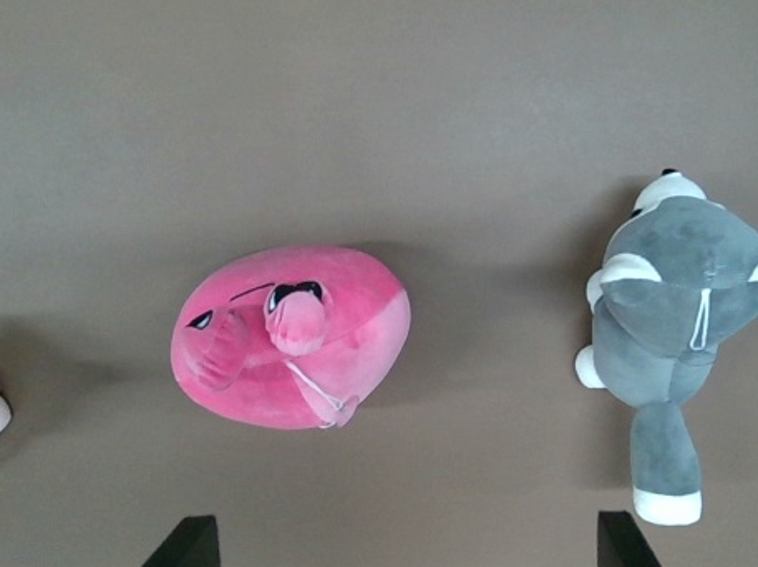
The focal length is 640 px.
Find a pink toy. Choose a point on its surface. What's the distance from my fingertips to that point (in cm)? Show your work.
Where the fingertips would meet: pixel (409, 524), depth ≈ 16.4 cm
Pink toy: pixel (291, 334), depth ≈ 40.0 cm
Ahead = object depth - fingertip depth = 40.0 - 16.4 = 23.6 cm
Right of the fingertips ≈ -8.9 cm
Down from the fingertips ≈ -3.3 cm
Straight-line distance = √(ahead² + right² + down²) = √(23.6² + (-8.9)² + (-3.3)²) = 25.4 cm
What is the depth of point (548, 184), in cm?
56.9
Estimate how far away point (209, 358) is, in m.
0.404
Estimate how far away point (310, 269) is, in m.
0.460
